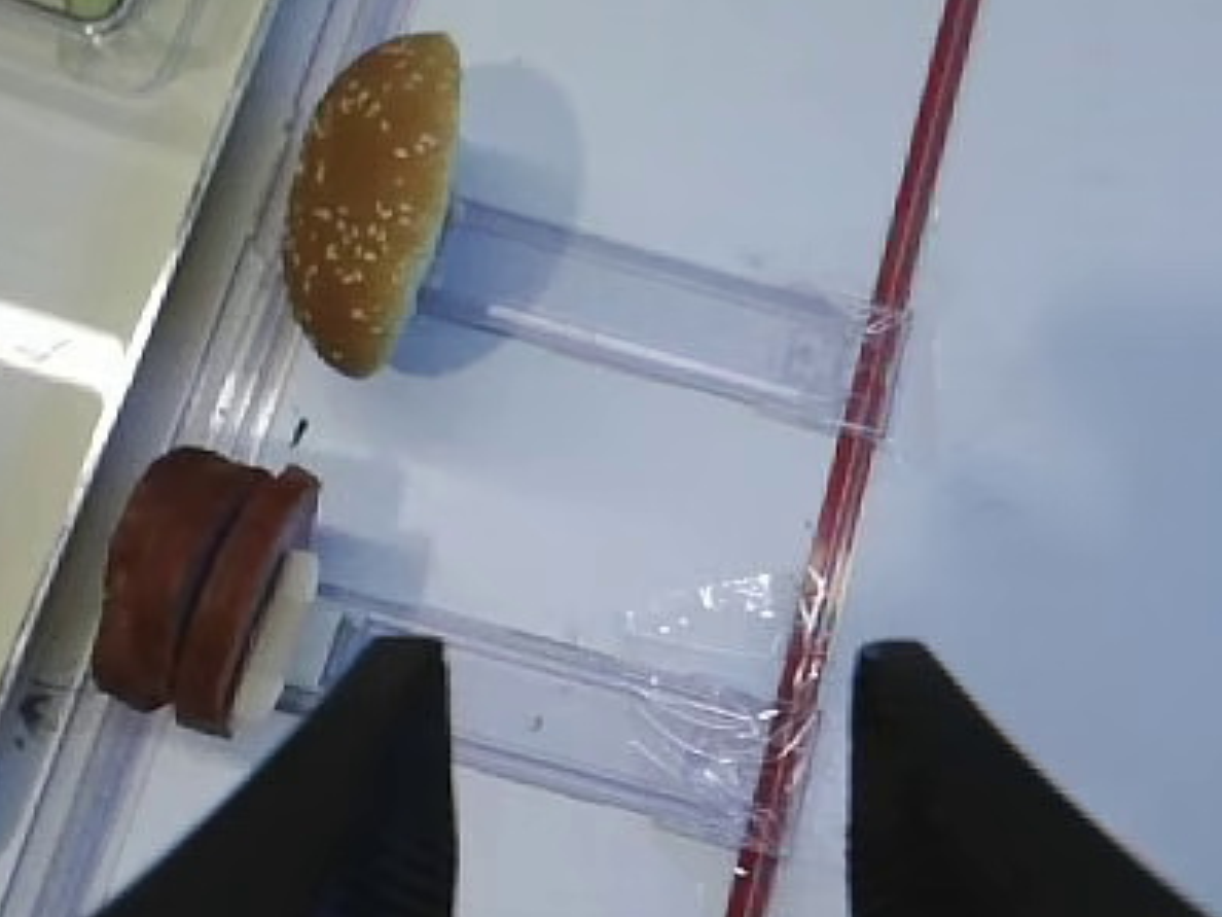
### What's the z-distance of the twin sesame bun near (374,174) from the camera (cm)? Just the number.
34.3

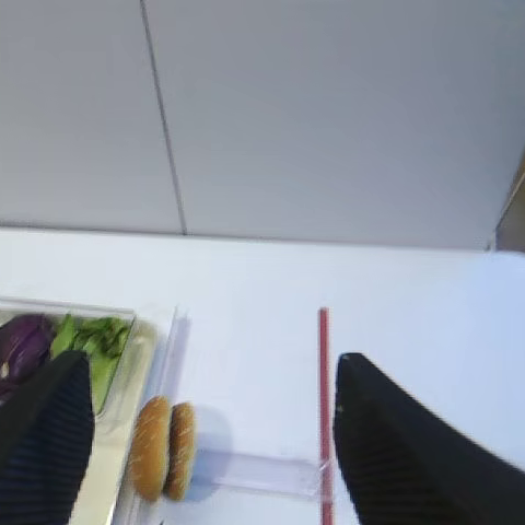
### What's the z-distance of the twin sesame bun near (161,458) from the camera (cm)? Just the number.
44.4

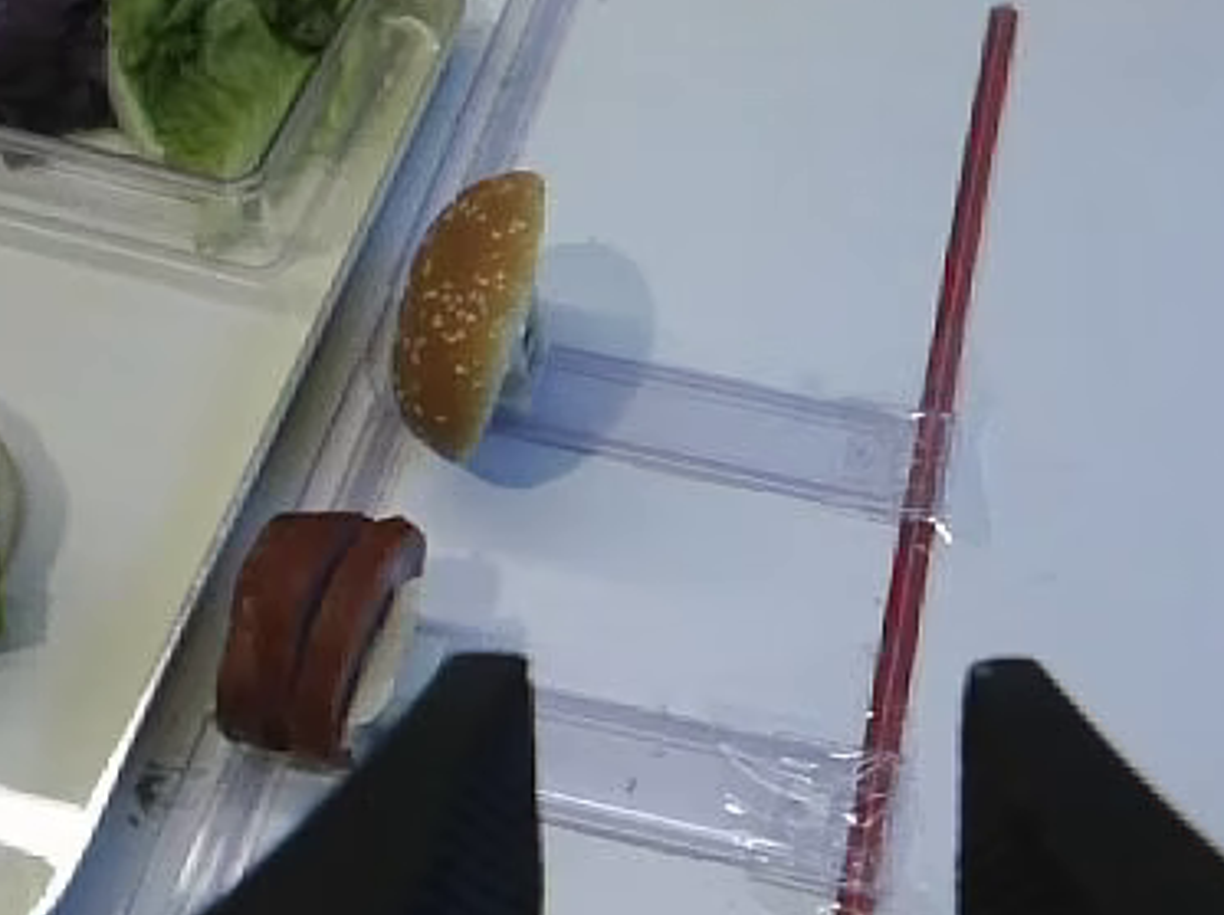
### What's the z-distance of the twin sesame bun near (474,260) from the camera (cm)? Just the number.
43.0

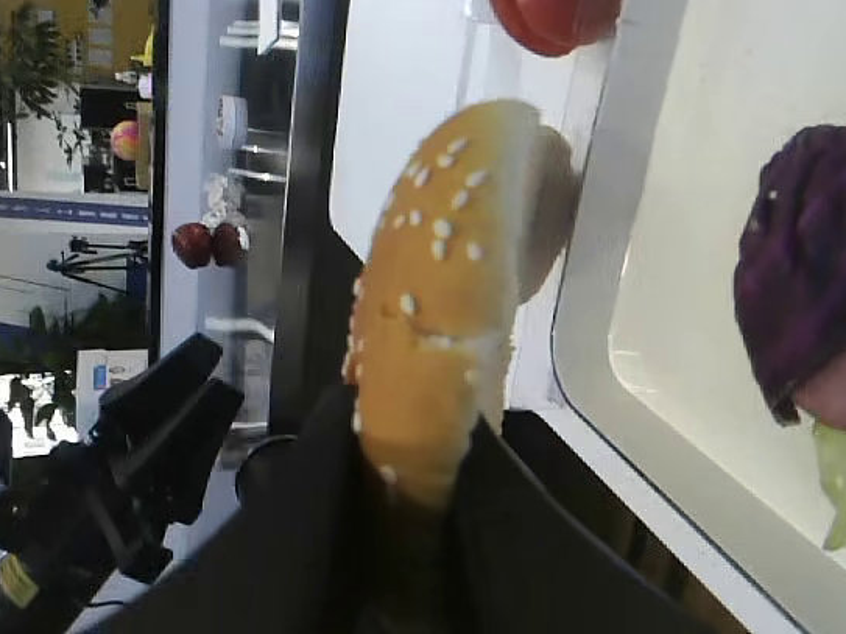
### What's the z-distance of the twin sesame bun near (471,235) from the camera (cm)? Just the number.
9.2

